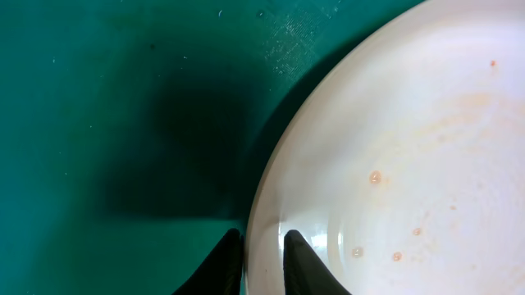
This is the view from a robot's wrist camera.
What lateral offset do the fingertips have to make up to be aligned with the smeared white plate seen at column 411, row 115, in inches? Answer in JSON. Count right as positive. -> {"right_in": 2.4}
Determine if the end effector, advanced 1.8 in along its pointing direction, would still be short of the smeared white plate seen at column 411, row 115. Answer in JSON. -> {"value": false}
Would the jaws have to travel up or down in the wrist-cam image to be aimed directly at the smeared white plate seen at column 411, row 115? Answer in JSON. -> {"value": "up"}
